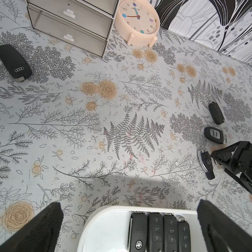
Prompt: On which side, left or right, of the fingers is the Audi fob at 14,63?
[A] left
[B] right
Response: A

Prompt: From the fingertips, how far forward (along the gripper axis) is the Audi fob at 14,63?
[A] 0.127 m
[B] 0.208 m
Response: B

